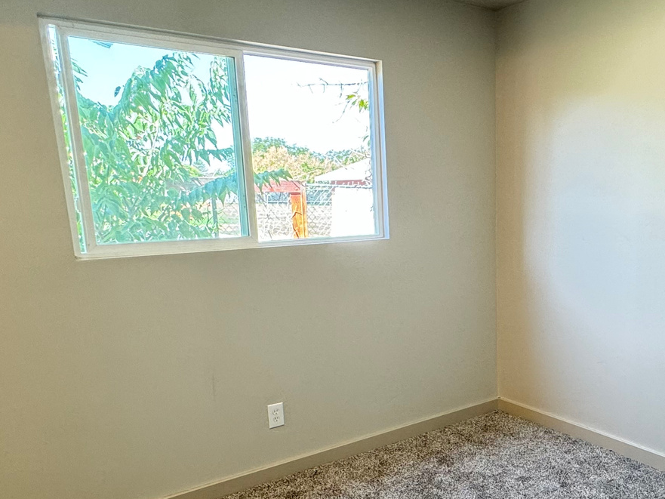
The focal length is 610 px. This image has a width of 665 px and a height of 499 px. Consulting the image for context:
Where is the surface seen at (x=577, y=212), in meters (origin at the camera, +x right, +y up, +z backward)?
(1.35, 0.20, -3.13)

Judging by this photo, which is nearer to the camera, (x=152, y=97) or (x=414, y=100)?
(x=152, y=97)

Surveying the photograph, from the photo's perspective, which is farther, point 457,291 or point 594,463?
point 457,291

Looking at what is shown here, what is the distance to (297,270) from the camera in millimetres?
3129

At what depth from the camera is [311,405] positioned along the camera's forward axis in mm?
3201

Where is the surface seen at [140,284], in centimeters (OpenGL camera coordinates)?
(-74, -17, -280)

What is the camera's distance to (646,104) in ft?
8.93

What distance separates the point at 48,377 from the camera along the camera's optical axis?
2.66 meters

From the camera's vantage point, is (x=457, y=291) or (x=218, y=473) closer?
(x=218, y=473)

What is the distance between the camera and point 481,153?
3.60 meters

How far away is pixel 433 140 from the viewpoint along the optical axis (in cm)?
344

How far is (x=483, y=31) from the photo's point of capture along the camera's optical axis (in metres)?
3.58

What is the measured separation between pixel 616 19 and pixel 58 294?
274cm

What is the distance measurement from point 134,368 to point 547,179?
89.4 inches

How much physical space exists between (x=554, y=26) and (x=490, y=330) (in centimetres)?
179

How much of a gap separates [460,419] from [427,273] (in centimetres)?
97

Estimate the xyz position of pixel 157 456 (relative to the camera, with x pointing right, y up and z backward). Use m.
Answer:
(-0.72, -0.94, -2.86)

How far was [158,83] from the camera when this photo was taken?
113 inches

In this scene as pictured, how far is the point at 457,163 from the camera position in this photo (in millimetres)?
3522

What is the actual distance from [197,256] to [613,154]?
2.05 meters

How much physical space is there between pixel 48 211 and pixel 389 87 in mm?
1664
